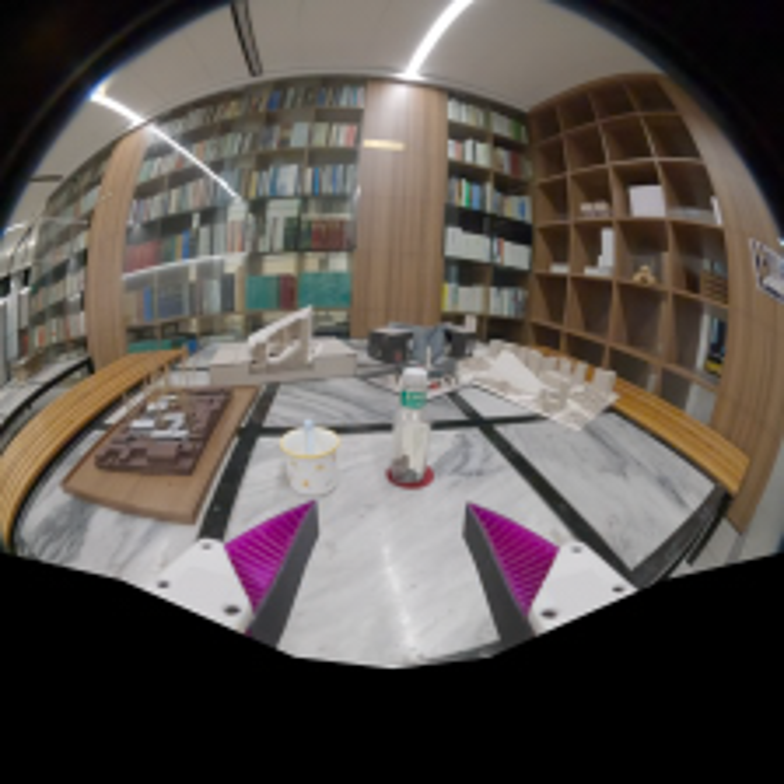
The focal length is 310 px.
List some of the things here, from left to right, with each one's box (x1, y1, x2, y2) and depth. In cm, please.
brown architectural model: [94, 388, 231, 476]; 52.6 cm
wooden bookshelf: [122, 77, 364, 350]; 209.3 cm
white architectural model: [210, 308, 357, 385]; 108.0 cm
white paper cup: [280, 427, 340, 497]; 47.2 cm
clear plastic bottle: [388, 368, 430, 483]; 50.7 cm
wooden bookshelf: [441, 94, 532, 343]; 234.2 cm
white architectural model: [458, 340, 616, 430]; 89.4 cm

